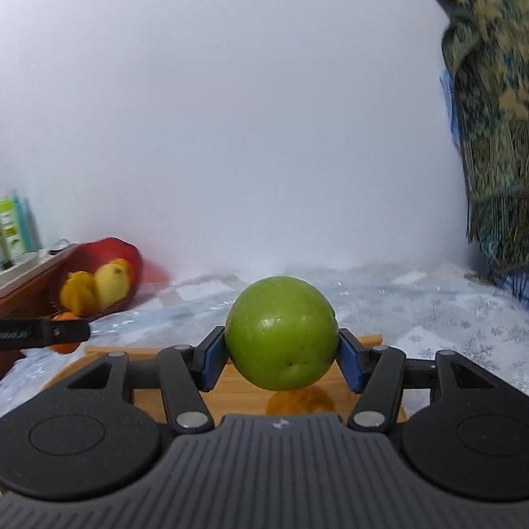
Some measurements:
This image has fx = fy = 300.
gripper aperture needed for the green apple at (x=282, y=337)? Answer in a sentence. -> From the image, the width of the green apple at (x=282, y=337) is estimated at 4.6 centimetres.
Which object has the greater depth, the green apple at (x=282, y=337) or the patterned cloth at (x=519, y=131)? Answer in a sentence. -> Between the green apple at (x=282, y=337) and the patterned cloth at (x=519, y=131), the object deeper in the scene is the patterned cloth.
